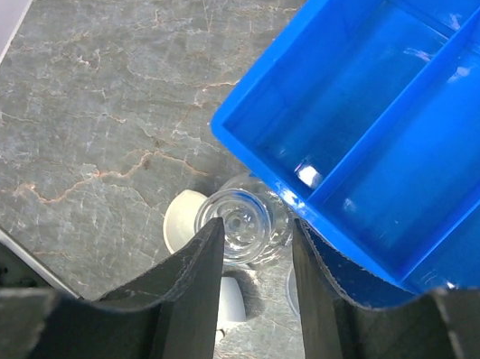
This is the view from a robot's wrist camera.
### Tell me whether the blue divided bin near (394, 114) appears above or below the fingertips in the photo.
Above.

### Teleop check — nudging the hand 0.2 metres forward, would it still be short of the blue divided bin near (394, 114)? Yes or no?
No.

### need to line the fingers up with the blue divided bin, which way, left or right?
right

